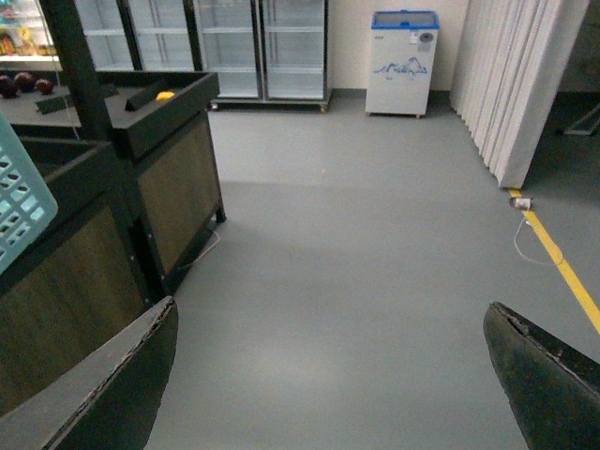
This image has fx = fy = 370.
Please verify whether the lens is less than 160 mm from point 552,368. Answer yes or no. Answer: Yes.
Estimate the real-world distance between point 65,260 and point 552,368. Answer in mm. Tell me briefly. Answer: The distance of point 65,260 from point 552,368 is about 933 mm.
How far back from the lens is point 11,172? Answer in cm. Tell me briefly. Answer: Looking through the camera, point 11,172 is about 35.5 cm away.
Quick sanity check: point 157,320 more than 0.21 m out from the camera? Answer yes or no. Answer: No.
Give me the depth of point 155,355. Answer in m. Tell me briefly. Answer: Point 155,355 sits 0.085 m from the camera.
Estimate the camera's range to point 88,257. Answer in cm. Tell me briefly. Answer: From the lens, point 88,257 is about 88.6 cm away.
